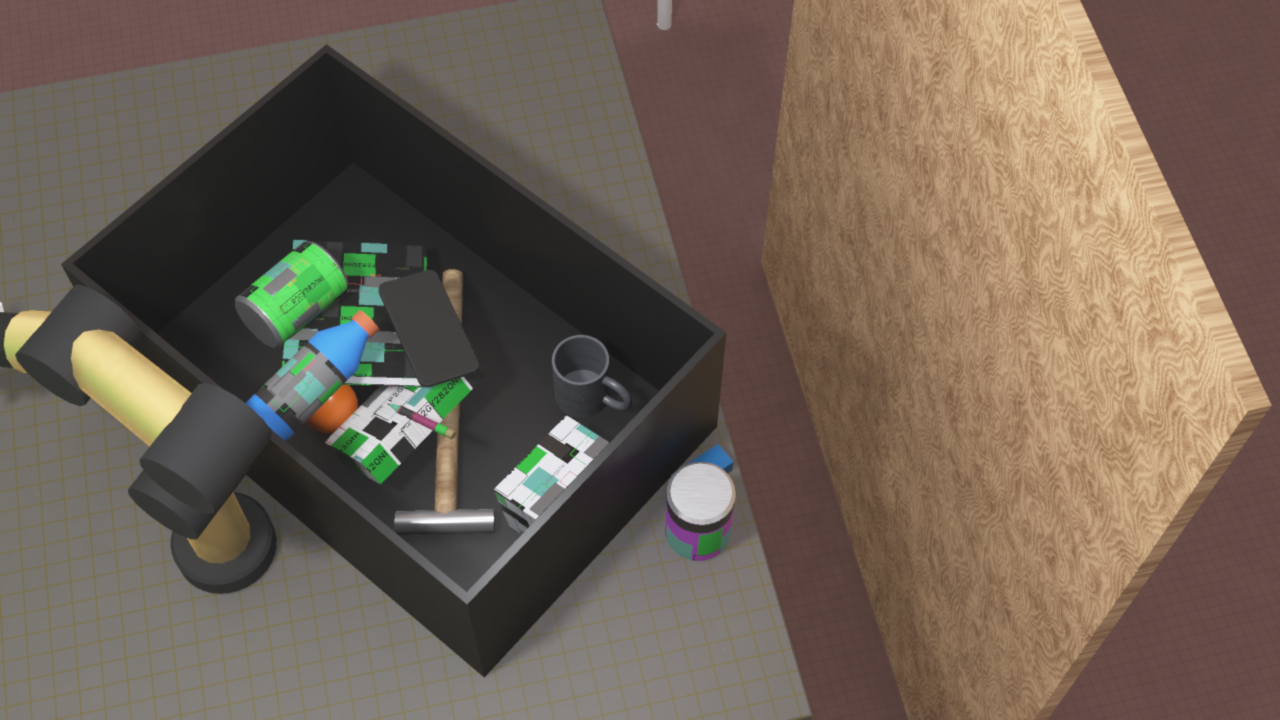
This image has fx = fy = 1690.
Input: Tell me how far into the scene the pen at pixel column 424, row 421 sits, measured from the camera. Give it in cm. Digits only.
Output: 186
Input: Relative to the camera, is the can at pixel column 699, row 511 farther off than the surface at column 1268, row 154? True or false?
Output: False.
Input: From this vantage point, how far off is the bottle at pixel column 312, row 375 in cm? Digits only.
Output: 180
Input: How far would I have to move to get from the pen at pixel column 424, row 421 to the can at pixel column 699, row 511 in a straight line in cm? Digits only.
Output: 32
